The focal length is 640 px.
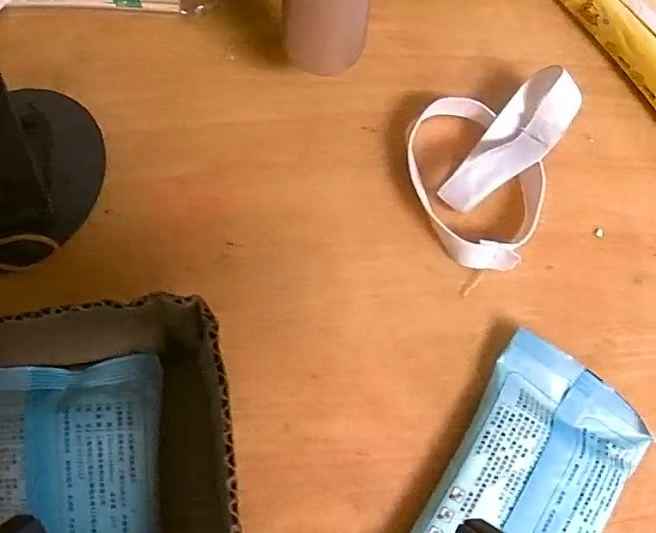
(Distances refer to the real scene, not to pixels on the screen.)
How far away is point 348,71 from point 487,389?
0.156 meters

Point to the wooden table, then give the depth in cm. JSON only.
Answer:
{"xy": [257, 221], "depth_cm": 26.2}

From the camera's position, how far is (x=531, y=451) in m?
0.229

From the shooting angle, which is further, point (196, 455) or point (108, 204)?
point (108, 204)

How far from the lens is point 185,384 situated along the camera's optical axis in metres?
0.219

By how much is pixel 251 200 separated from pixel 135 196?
49mm

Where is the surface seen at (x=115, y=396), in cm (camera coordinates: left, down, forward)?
(7.4, 4.5, 21.0)

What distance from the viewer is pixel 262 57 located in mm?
289

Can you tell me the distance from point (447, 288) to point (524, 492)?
3.45 inches

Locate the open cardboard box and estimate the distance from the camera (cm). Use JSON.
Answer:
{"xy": [222, 479], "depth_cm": 15.7}

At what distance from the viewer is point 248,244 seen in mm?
258

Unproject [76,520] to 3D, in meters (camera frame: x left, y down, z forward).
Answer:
(0.084, 0.084, 0.189)

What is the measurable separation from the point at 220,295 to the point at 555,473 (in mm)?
150

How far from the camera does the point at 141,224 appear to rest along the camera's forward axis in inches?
10.08

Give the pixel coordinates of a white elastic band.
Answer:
(488, 170)

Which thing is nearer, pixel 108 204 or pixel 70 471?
pixel 70 471

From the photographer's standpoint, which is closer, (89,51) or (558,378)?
(558,378)

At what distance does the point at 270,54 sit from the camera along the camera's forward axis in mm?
290

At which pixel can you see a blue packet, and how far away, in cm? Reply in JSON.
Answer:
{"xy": [76, 505], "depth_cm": 19.1}

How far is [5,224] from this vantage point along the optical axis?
8.05 inches

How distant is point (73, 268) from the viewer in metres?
0.247
